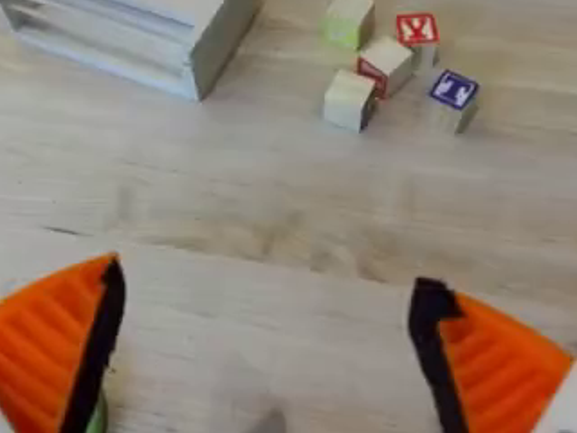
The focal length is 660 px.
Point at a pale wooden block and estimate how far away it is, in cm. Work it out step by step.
Pixel: (350, 94)
Edges: (341, 127), (358, 75)
Apparent size = sqrt((358 - 341)^2 + (127 - 75)^2) = 55 px
Physical size ≈ 3.9 cm
Distance = focal length * physical size / apparent size = 660 * 3.9 / 55 = 46.8 cm
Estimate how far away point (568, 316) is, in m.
0.432
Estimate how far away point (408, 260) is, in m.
0.456
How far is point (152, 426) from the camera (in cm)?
41.6
